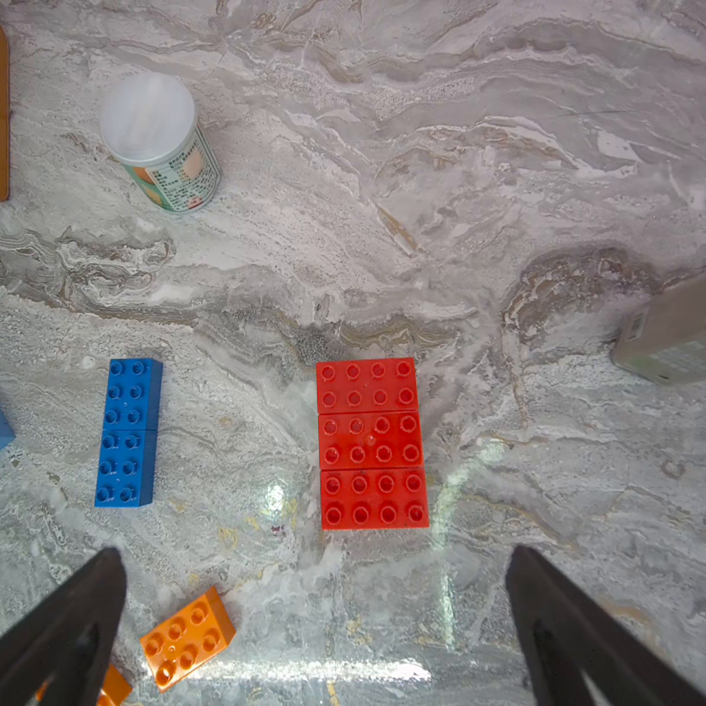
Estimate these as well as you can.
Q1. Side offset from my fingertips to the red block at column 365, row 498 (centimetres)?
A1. right: 3.0 cm

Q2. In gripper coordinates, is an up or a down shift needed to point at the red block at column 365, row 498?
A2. down

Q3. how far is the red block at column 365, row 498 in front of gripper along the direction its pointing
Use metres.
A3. 0.113 m

